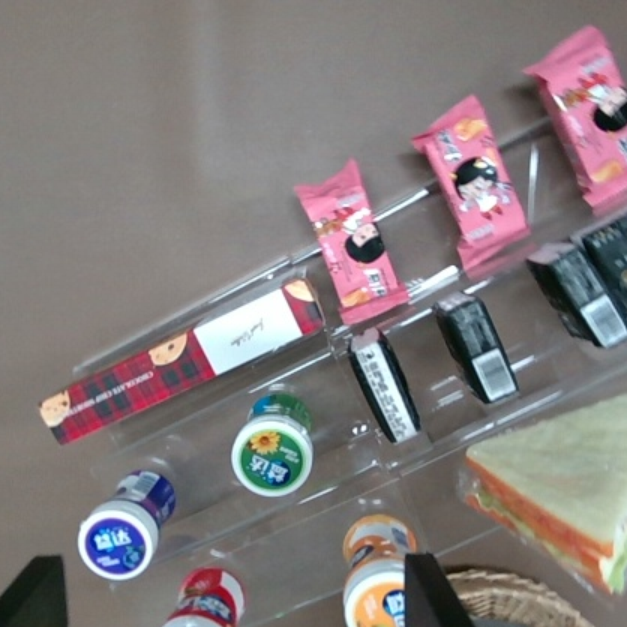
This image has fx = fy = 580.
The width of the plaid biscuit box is 3.9 cm.
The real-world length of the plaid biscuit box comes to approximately 23.5 cm.
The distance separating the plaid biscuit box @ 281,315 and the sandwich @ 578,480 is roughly 22.2 cm.
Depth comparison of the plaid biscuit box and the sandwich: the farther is the plaid biscuit box.
